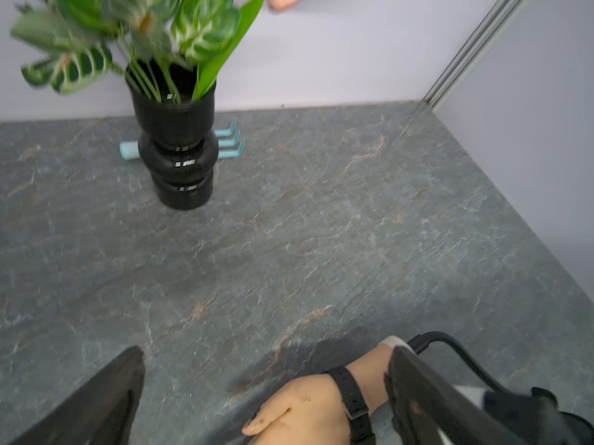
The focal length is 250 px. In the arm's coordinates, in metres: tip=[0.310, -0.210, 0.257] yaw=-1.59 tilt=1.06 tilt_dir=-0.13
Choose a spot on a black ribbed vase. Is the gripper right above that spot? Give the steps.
Black ribbed vase: at (177, 141)
Spot straight below the gripper: (220, 384)
Offset right in the picture ≈ -0.077 m
Offset up in the picture ≈ 0.216 m
Picture right, in the arm's axes = (cos(yaw), sin(yaw)) = (cos(-1.59), sin(-1.59)) = (-0.019, -1.000)
Picture up, in the arm's axes = (-sin(yaw), cos(yaw)) = (1.000, -0.019)
Move = offset right * picture right + offset up * picture up = -0.077 * (-0.019, -1.000) + 0.216 * (1.000, -0.019) = (0.217, 0.073) m
Target = tip + move = (0.310, -0.210) + (0.217, 0.073) = (0.527, -0.137) m
Length of the move = sqrt(0.217^2 + 0.073^2) = 0.229 m
Lined up (within 0.02 m)? 0.229 >= 0.02, so no
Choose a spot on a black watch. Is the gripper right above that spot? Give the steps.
Black watch: at (358, 410)
Spot straight below the gripper: (220, 384)
Offset right in the picture ≈ 0.121 m
Offset up in the picture ≈ -0.021 m
Picture right, in the arm's axes = (cos(yaw), sin(yaw)) = (cos(-1.59), sin(-1.59)) = (-0.019, -1.000)
Picture up, in the arm's axes = (-sin(yaw), cos(yaw)) = (1.000, -0.019)
Move = offset right * picture right + offset up * picture up = 0.121 * (-0.019, -1.000) + (-0.021) * (1.000, -0.019) = (-0.023, -0.121) m
Target = tip + move = (0.310, -0.210) + (-0.023, -0.121) = (0.287, -0.331) m
Length of the move = sqrt((-0.023)^2 + (-0.121)^2) = 0.123 m
Lined up (within 0.02 m)? 0.123 >= 0.02, so no
